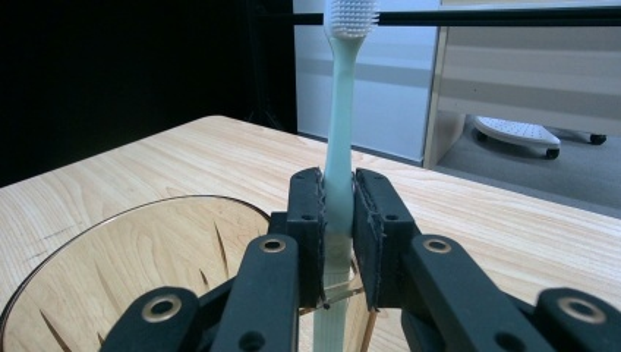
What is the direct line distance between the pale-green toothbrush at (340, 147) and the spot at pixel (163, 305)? ~6.4 cm
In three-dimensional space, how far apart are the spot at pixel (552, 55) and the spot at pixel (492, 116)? ~26.3 cm
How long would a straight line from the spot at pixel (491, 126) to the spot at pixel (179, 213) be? ~185.2 cm
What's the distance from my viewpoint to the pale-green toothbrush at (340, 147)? ~10.0 cm
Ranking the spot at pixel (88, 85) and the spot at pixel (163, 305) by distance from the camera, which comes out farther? the spot at pixel (88, 85)
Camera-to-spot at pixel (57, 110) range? ~103.8 cm
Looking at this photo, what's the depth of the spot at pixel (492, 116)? ~121.0 cm
